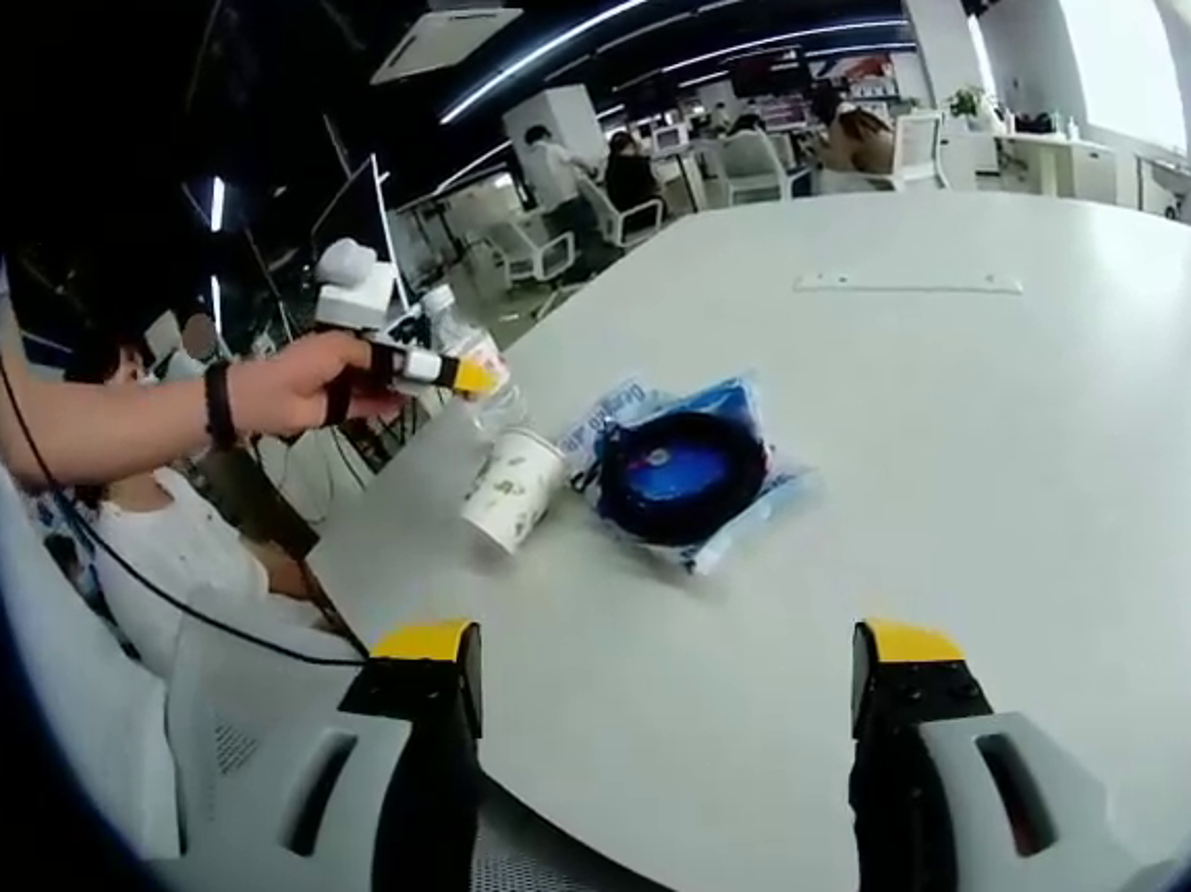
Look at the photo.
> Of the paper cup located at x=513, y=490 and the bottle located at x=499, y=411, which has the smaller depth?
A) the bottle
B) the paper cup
B
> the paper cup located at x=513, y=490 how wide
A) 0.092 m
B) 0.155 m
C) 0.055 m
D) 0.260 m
C
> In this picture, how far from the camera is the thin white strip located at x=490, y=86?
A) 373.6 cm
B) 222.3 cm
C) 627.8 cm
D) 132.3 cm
A
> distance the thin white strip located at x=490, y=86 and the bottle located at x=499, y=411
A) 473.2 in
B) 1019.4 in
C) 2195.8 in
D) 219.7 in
D
